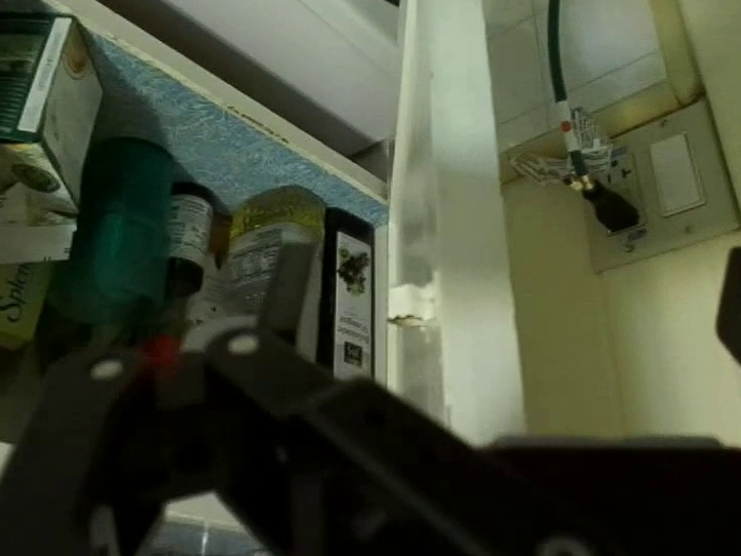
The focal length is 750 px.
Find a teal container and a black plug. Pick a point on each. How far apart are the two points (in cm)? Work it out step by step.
Teal container: at (110, 281), depth ~ 61.1 cm
Black plug: at (617, 214), depth ~ 57.8 cm
Gap in the image plane ~ 40.4 cm
Depth gap = 61.1 - 57.8 = 3.3 cm
Total distance = sqrt(gap in the image plane**2 + depth gap**2) = sqrt(40.4**2 + 3.3**2) = 40.5 cm
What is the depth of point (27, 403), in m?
0.679
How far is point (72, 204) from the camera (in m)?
0.523
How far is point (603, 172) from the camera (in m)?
0.616
